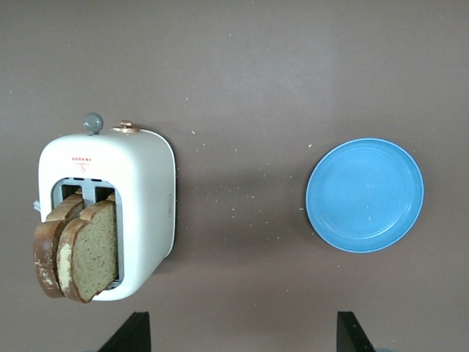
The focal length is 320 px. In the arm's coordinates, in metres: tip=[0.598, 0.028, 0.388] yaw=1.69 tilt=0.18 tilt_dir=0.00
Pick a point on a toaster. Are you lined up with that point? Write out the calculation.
Toaster: pixel (126, 161)
Going straight down, the gripper lands at: (263, 173)
Offset right in the image ~ -0.162 m
Offset up in the image ~ 0.048 m
Image right, in the arm's axes = (cos(yaw), sin(yaw)) = (cos(1.69), sin(1.69)) = (-0.119, 0.993)
Image up, in the arm's axes = (-sin(yaw), cos(yaw)) = (-0.993, -0.119)
Move = offset right * image right + offset up * image up = -0.162 * (-0.119, 0.993) + 0.048 * (-0.993, -0.119) = (-0.028, -0.167) m
Goal = tip + move = (0.598, 0.028) + (-0.028, -0.167) = (0.570, -0.139) m
Distance to move = sqrt((-0.028)**2 + (-0.167)**2) = 0.169 m
Lined up (within 0.02 m)? 0.169 >= 0.02, so no
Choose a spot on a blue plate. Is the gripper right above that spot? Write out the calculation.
Blue plate: pixel (364, 194)
Going straight down, the gripper lands at: (263, 173)
Offset right in the image ~ 0.175 m
Offset up in the image ~ -0.038 m
Image right, in the arm's axes = (cos(yaw), sin(yaw)) = (cos(1.69), sin(1.69)) = (-0.119, 0.993)
Image up, in the arm's axes = (-sin(yaw), cos(yaw)) = (-0.993, -0.119)
Move = offset right * image right + offset up * image up = 0.175 * (-0.119, 0.993) + (-0.038) * (-0.993, -0.119) = (0.017, 0.178) m
Goal = tip + move = (0.598, 0.028) + (0.017, 0.178) = (0.615, 0.206) m
Distance to move = sqrt(0.017**2 + 0.178**2) = 0.179 m
Lined up (within 0.02 m)? 0.179 >= 0.02, so no
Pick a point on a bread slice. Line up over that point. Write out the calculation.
Bread slice: pixel (47, 232)
Going straight down, the gripper lands at: (263, 173)
Offset right in the image ~ -0.229 m
Offset up in the image ~ -0.018 m
Image right, in the arm's axes = (cos(yaw), sin(yaw)) = (cos(1.69), sin(1.69)) = (-0.119, 0.993)
Image up, in the arm's axes = (-sin(yaw), cos(yaw)) = (-0.993, -0.119)
Move = offset right * image right + offset up * image up = -0.229 * (-0.119, 0.993) + (-0.018) * (-0.993, -0.119) = (0.045, -0.225) m
Goal = tip + move = (0.598, 0.028) + (0.045, -0.225) = (0.643, -0.197) m
Distance to move = sqrt(0.045**2 + (-0.225)**2) = 0.229 m
Already lined up (within 0.02 m)? 0.229 >= 0.02, so no
